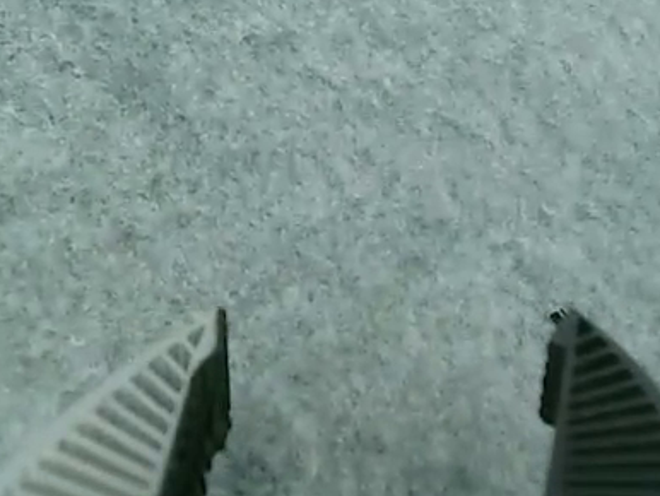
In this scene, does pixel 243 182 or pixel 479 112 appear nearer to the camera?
pixel 243 182

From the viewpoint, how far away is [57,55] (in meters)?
0.20

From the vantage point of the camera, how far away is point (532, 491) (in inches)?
8.22

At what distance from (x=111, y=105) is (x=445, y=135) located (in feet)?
0.34

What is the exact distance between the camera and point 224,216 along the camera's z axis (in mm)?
200

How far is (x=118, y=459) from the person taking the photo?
0.287ft

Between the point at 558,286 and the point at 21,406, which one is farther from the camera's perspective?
the point at 558,286

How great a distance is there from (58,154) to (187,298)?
0.05 metres

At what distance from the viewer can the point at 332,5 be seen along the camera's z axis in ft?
0.81

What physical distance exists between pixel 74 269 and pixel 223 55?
0.08 m

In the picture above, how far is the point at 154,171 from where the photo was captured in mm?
197

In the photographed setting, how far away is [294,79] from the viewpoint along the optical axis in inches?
8.94

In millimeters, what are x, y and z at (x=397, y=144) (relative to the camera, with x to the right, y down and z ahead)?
(21, -32, 234)

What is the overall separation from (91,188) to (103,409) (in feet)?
0.34

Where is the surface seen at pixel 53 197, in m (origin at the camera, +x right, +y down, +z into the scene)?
(-0.066, -0.012, 0.182)

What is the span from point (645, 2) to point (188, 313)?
253 mm

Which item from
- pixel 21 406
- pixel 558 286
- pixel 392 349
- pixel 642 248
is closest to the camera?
pixel 21 406

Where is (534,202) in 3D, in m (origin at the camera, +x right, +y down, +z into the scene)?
(0.066, -0.015, 0.251)

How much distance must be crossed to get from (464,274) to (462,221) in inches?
0.69

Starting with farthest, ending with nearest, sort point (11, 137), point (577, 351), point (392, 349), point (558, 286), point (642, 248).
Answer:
point (642, 248), point (558, 286), point (392, 349), point (11, 137), point (577, 351)

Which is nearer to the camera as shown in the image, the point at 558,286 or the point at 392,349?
the point at 392,349

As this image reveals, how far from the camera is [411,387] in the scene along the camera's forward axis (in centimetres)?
20.4

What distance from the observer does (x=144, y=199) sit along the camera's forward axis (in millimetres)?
193
